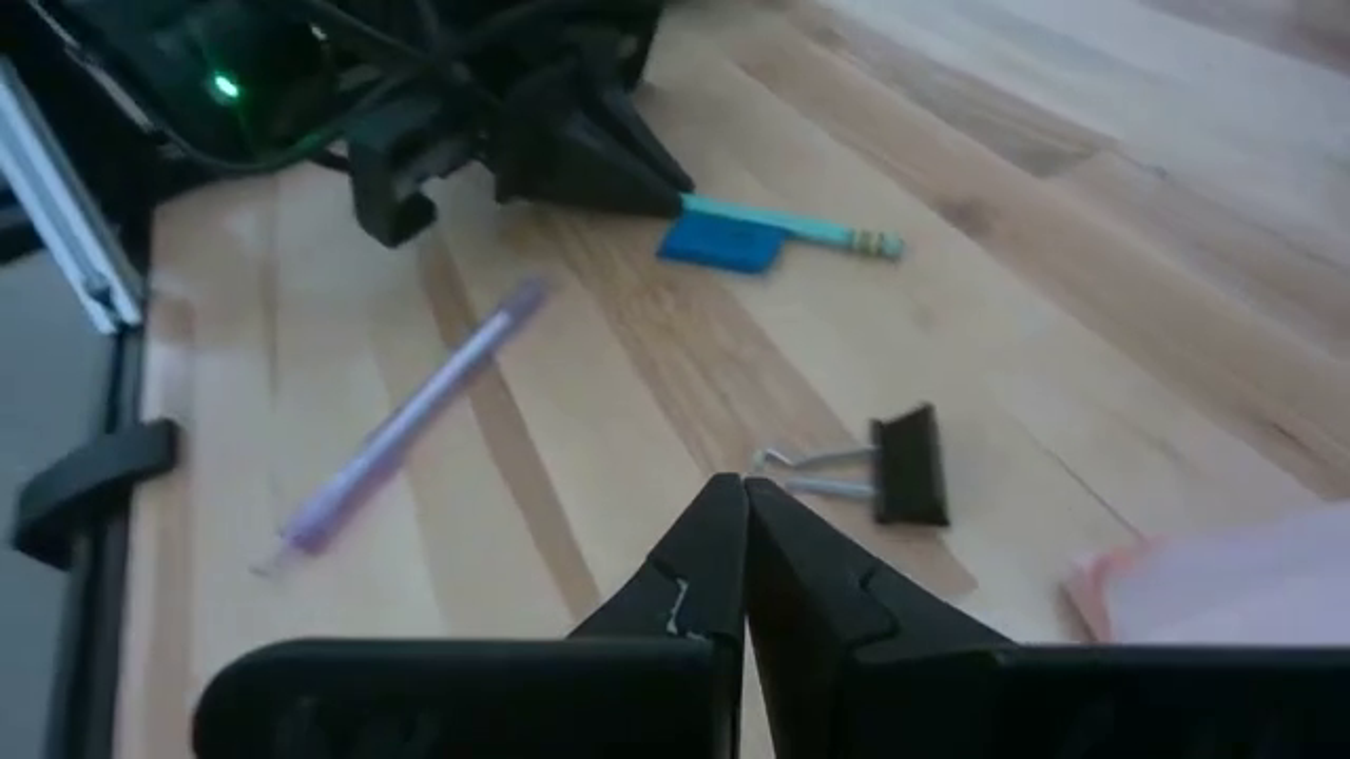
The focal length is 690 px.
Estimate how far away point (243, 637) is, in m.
0.207
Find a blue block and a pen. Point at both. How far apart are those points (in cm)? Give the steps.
Blue block: at (709, 241), depth: about 27.4 cm
Pen: at (317, 523), depth: about 22.4 cm
Offset across the image: about 16.8 cm
Depth offset = 27.4 - 22.4 = 5.0 cm
Straight-line distance = sqrt(offset across the image^2 + depth offset^2) = sqrt(16.8^2 + 5.0^2) = 17.5 cm
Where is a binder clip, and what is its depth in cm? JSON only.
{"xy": [908, 488], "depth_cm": 18.9}
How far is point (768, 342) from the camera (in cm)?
24.2
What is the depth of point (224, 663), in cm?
20.3
